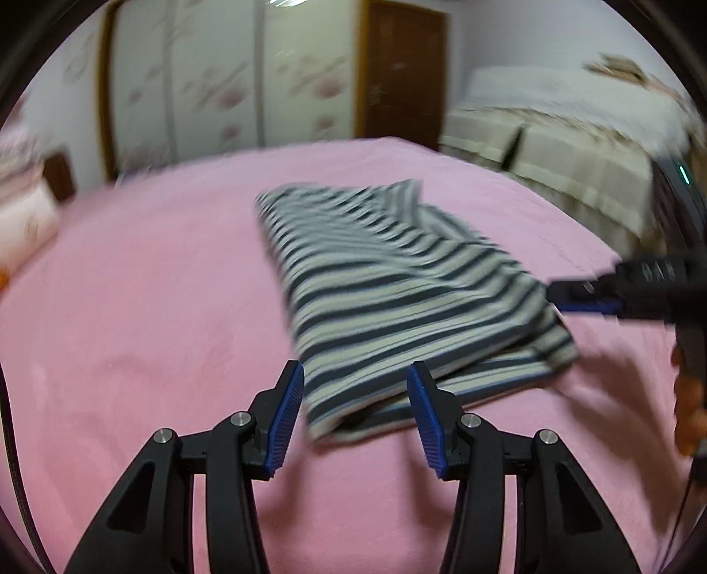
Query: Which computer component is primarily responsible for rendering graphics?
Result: The graphics processing unit (GPU)
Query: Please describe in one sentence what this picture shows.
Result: A folded striped cloth lies on a pink-covered surface in a bedroom, with black and blue gripper jaws in the foreground and another gripper at the right edge.
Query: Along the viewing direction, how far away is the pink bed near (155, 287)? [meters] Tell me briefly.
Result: Roughly 0.26 metres.
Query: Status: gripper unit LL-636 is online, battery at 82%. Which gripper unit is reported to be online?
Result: LL-636
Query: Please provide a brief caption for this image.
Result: Striped fabric before a robotic gripper
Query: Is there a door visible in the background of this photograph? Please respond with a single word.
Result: Yes
